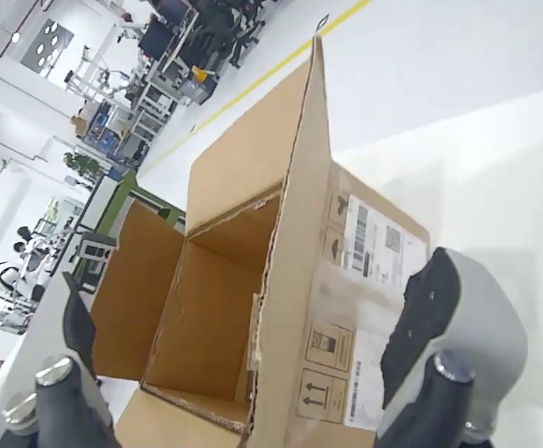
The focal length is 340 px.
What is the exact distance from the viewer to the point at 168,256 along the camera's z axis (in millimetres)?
515

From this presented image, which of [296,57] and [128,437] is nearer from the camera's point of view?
[128,437]

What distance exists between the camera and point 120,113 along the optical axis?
5810 millimetres

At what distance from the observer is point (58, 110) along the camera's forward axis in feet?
18.477

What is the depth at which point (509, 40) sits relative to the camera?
1330mm

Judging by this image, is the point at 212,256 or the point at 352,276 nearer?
the point at 352,276

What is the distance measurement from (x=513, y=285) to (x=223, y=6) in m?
5.005

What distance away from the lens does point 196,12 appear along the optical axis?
170.02 inches

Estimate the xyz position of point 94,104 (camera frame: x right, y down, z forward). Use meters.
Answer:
(-3.048, -2.042, 5.793)

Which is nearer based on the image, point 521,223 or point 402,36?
point 521,223

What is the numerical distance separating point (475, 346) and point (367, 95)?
2.100 metres

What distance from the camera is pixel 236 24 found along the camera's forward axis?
4.516 meters

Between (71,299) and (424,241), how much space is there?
357 millimetres

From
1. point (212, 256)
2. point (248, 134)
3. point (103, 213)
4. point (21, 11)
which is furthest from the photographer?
point (21, 11)

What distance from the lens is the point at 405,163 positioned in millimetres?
471

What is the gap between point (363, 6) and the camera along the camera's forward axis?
2.568 meters

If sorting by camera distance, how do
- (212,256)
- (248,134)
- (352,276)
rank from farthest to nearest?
1. (212,256)
2. (248,134)
3. (352,276)

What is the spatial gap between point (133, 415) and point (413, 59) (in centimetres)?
196.1

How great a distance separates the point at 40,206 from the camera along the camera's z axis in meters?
5.730

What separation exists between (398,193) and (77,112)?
21.764 feet

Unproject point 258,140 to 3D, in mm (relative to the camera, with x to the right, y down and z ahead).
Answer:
(-19, -98, 413)

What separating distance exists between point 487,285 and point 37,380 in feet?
0.369

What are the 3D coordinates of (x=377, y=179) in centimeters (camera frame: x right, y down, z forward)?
(15.0, -6.3, 50.4)
